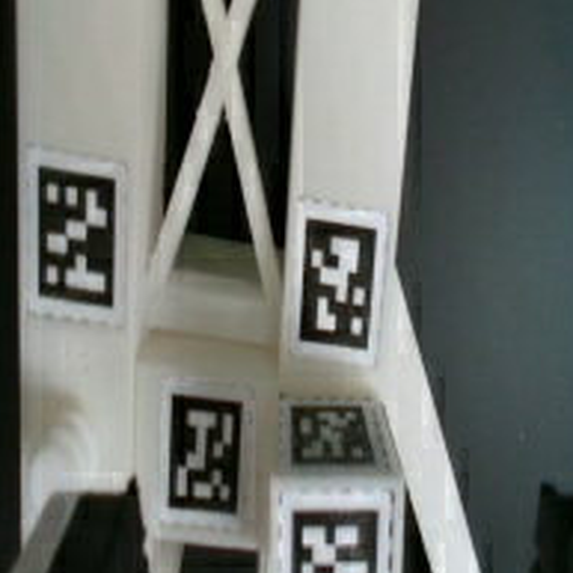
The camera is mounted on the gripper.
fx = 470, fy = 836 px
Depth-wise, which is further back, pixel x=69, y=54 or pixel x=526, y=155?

Pixel x=526, y=155.

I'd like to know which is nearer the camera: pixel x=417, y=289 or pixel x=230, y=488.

Pixel x=230, y=488.

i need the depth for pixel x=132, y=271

12.6 centimetres.

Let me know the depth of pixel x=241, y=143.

13.1 centimetres.

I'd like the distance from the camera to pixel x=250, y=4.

12.7 centimetres.

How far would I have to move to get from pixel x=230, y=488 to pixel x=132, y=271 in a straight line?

4.3 centimetres.

